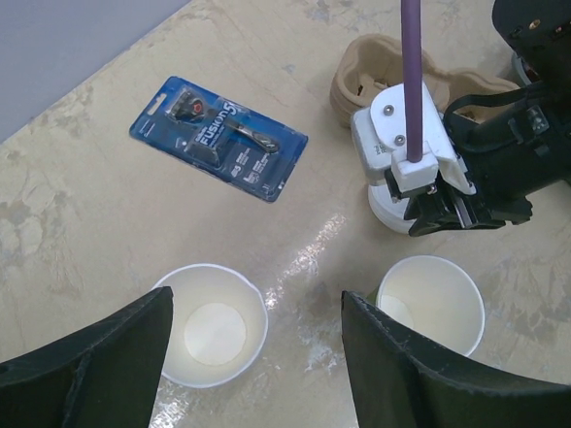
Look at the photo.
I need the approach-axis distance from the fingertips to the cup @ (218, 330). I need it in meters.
Moving straight along its axis, the tool tip reaches the level of the cup @ (218, 330) after 0.10 m.
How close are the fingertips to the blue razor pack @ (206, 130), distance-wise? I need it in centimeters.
Measured at the fingertips, my distance to the blue razor pack @ (206, 130) is 33 cm.
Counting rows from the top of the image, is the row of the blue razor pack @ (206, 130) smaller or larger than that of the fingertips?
The row number is smaller for the blue razor pack @ (206, 130).
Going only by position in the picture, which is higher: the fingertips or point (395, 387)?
In the picture, the fingertips appear higher than point (395, 387).
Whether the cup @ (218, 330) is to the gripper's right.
No.
